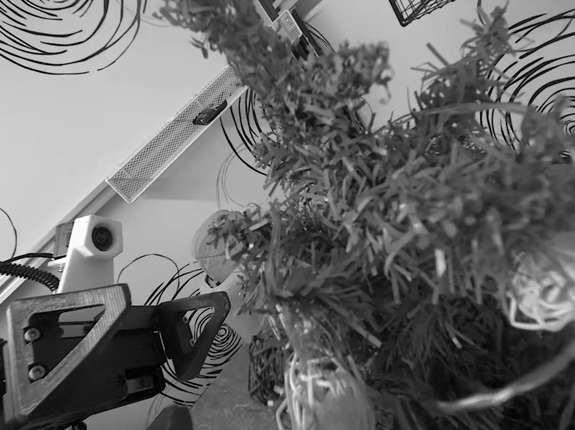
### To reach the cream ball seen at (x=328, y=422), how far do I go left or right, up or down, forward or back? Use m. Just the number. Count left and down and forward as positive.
-0.010, 0.003, 0.001

